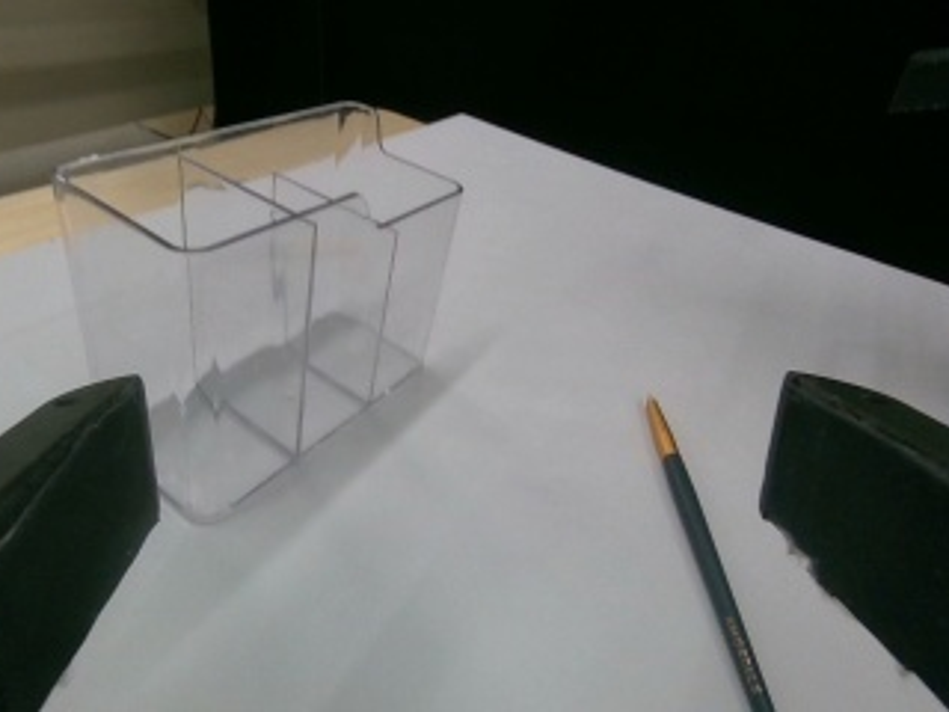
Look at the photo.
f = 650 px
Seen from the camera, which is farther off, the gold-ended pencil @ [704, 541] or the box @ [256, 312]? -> gold-ended pencil
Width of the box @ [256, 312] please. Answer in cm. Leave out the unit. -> 13.1
